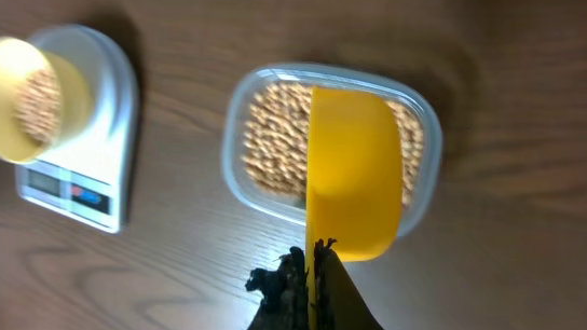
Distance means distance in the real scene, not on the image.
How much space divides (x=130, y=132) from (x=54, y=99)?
8.0 cm

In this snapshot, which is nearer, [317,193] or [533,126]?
[317,193]

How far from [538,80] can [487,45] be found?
0.158ft

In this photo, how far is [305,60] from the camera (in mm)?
326

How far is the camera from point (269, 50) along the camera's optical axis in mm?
337

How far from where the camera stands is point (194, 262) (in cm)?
39.3

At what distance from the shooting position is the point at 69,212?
1.392 feet

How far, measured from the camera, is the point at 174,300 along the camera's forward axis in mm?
408

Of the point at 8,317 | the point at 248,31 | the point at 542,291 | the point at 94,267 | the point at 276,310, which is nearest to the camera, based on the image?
the point at 276,310

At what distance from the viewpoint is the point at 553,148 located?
0.894ft

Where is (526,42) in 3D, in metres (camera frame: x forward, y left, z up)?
(0.269, -0.185, 0.097)

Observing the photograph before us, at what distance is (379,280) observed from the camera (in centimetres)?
33.0

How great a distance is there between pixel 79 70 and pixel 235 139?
0.674ft

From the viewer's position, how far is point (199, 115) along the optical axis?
1.211 ft

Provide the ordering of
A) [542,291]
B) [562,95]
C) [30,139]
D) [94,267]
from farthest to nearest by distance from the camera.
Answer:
[94,267]
[30,139]
[542,291]
[562,95]

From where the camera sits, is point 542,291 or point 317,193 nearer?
point 317,193

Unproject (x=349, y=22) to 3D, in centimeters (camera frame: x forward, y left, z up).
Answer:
(31.0, -5.0, 12.9)

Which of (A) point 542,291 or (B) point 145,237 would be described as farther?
(B) point 145,237

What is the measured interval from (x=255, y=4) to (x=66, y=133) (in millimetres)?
220

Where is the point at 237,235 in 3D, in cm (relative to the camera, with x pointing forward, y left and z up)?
(37.2, 5.8, -7.4)

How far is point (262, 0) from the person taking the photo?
1.093 feet

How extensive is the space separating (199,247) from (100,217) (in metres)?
0.123

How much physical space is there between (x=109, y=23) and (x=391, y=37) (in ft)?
1.024
